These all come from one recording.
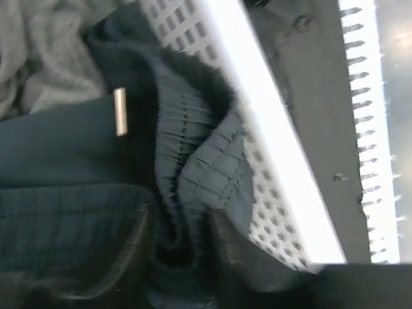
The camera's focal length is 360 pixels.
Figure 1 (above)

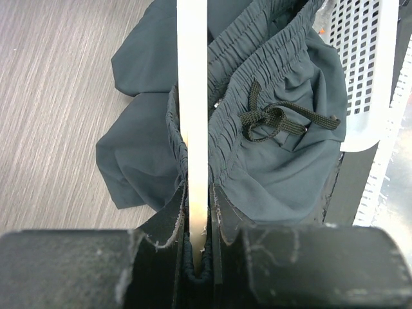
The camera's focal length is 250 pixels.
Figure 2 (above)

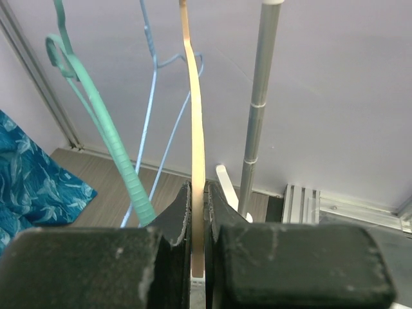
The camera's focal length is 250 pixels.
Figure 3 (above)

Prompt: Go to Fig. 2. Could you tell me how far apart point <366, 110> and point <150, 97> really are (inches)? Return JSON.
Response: {"value_in": 9.8}

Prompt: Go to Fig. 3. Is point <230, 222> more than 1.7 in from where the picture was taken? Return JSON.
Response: {"value": true}

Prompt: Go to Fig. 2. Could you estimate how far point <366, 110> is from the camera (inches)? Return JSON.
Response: {"value_in": 11.5}

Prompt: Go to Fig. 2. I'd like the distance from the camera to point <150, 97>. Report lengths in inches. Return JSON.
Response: {"value_in": 10.6}

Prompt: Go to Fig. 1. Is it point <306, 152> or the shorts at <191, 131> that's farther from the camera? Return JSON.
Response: {"value": "point <306, 152>"}

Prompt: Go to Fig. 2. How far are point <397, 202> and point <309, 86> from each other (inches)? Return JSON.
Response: {"value_in": 10.3}

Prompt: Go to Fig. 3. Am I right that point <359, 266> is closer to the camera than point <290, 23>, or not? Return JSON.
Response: {"value": true}

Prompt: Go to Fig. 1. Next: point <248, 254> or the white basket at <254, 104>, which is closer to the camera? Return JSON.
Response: {"value": "point <248, 254>"}

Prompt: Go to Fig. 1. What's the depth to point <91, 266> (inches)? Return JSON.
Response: {"value_in": 3.3}

